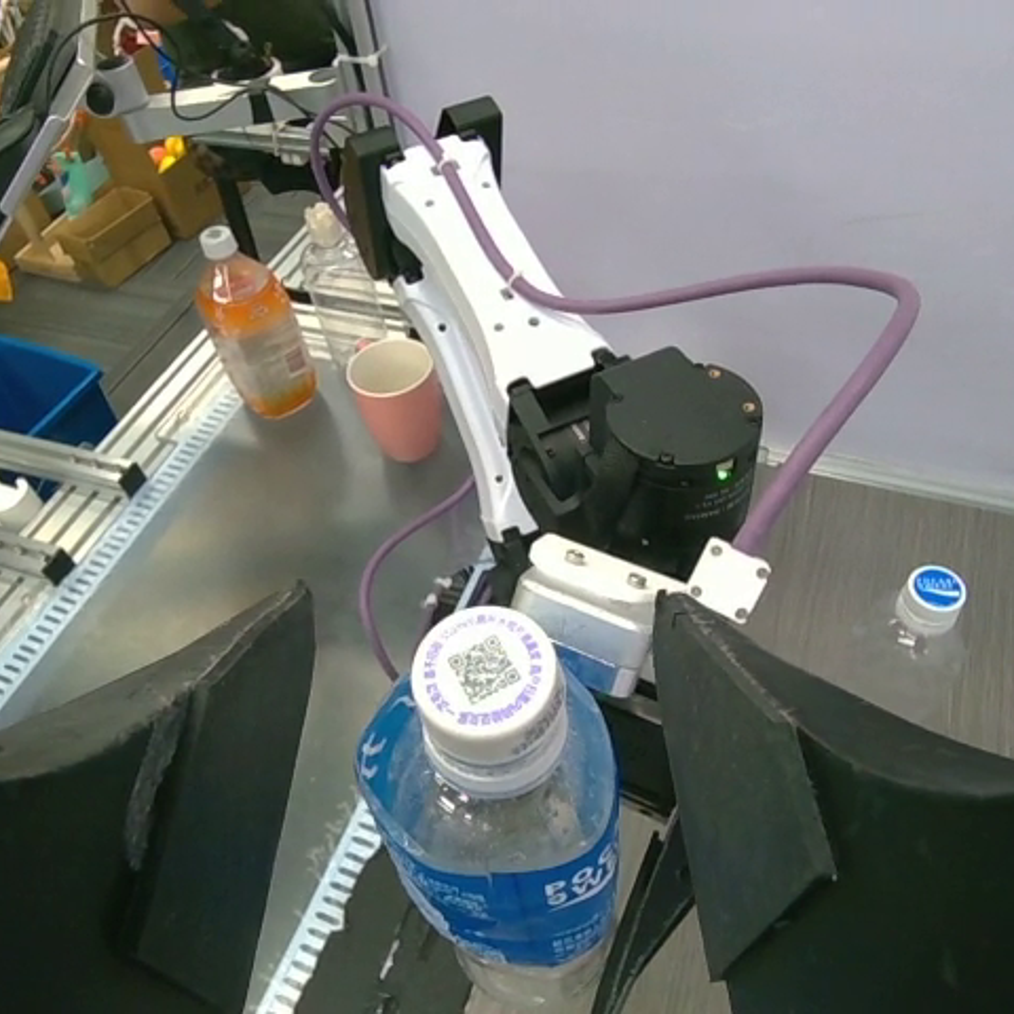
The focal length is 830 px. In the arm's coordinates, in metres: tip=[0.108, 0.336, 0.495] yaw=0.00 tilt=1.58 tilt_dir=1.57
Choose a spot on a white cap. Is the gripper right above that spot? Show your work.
White cap: at (484, 666)
Where the gripper would land: (487, 654)
Error right in the picture ≈ 0.000 m
Error up in the picture ≈ -0.003 m
Picture right, in the arm's axes = (cos(yaw), sin(yaw)) = (cos(0.00), sin(0.00)) = (1.000, 0.000)
Picture up, in the arm's axes = (-sin(yaw), cos(yaw)) = (0.000, 1.000)
Move = error right * picture right + error up * picture up = 0.000 * (1.000, 0.000) + (-0.003) * (0.000, 1.000) = (0.000, -0.003) m
New position = tip + move = (0.108, 0.336) + (0.000, -0.003) = (0.108, 0.333) m
Distance to move = sqrt(0.000^2 + (-0.003)^2) = 0.003 m
Lined up (within 0.02 m)? 0.003 < 0.02, so yes
